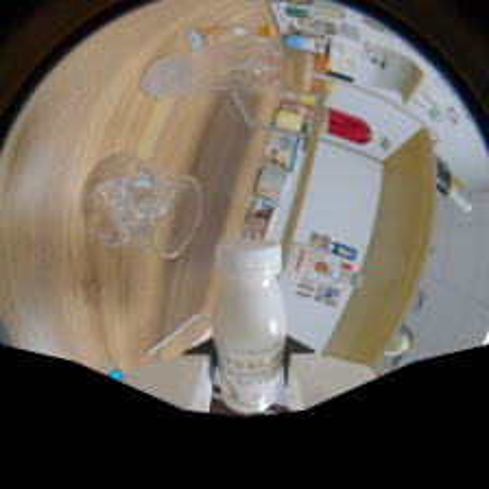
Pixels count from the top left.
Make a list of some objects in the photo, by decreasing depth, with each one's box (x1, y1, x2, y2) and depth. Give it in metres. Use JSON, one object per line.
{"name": "yellow cup", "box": [275, 109, 301, 131], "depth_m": 0.529}
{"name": "clear plastic bottle", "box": [284, 242, 365, 288], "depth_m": 0.196}
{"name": "red bottle", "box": [323, 109, 391, 148], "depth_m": 0.174}
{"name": "clear glass goblet", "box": [83, 153, 201, 258], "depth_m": 0.110}
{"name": "clear plastic bottle", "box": [212, 240, 286, 413], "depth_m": 0.091}

